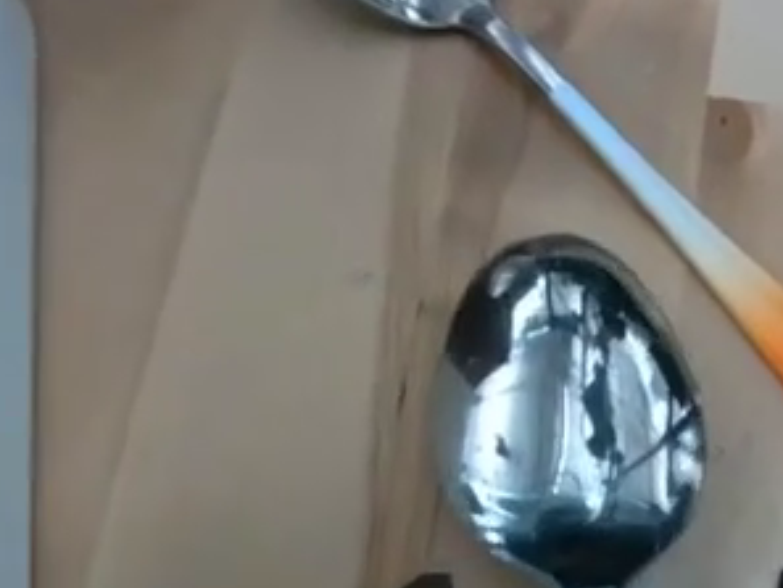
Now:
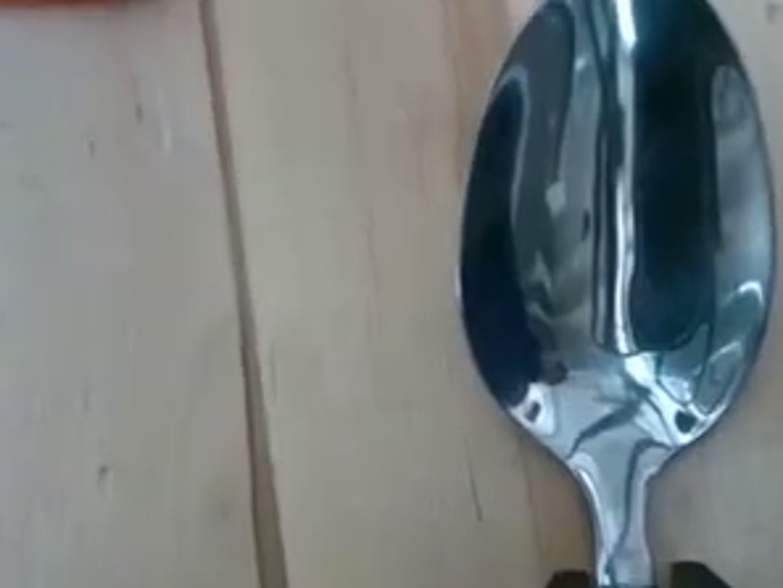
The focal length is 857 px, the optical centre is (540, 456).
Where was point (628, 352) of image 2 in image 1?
out of view
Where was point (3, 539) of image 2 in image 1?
out of view
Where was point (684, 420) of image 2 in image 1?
out of view
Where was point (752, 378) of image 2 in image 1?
out of view
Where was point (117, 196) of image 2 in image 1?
out of view
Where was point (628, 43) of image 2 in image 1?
out of view
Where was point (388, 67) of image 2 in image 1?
out of view
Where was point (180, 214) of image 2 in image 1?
out of view
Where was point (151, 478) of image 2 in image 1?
out of view
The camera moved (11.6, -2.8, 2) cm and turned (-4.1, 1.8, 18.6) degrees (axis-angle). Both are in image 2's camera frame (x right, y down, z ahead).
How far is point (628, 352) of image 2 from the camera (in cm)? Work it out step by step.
In image 1: out of view, so can't triangulate
Estimated depth ≈ 9.8 cm
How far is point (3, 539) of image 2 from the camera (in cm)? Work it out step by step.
In image 1: out of view, so can't triangulate
Estimated depth ≈ 9.9 cm
